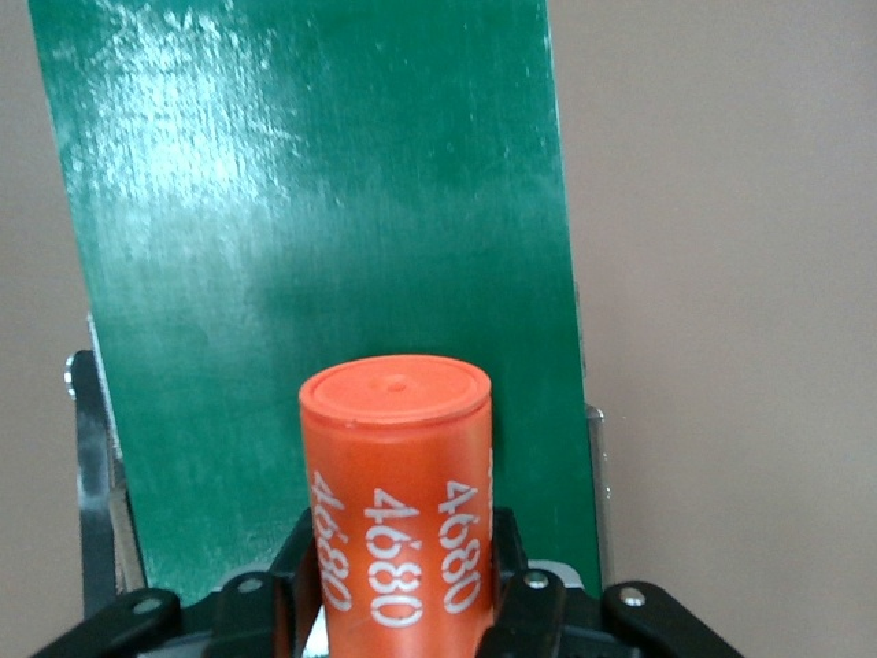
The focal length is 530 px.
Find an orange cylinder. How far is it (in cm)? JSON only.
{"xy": [398, 506], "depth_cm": 11.0}
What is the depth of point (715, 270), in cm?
25.8
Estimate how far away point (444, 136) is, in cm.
16.4
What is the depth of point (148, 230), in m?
0.15
